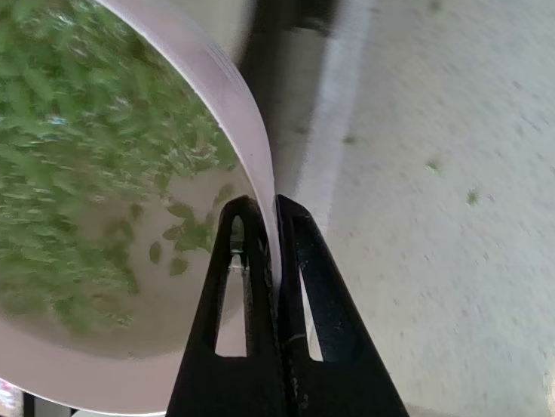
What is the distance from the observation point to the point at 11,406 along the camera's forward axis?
0.54 metres

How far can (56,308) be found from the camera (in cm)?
20.3

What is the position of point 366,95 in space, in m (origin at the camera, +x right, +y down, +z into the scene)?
(0.053, -0.069, 0.310)

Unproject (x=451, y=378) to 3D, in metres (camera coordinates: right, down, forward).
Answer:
(0.128, 0.126, 0.370)

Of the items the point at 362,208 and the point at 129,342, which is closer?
the point at 129,342

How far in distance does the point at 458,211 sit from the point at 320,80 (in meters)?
0.12

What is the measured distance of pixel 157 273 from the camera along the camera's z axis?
19.4cm

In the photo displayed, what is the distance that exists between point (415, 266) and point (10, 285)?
259 mm

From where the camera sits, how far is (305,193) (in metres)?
0.35

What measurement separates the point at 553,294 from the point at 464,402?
0.353 feet

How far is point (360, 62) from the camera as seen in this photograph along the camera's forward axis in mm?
301

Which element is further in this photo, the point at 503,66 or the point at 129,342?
the point at 503,66

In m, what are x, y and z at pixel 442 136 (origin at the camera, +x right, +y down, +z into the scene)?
(0.099, -0.043, 0.311)

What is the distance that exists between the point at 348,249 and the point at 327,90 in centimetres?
11.4

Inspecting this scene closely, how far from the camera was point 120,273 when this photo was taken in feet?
0.65

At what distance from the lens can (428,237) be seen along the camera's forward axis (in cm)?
33.9

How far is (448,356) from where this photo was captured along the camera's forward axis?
0.36m

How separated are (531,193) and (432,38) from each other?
0.11 m

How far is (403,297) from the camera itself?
359mm

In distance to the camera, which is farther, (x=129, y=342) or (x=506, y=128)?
(x=506, y=128)

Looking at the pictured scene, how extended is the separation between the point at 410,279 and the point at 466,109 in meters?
0.12
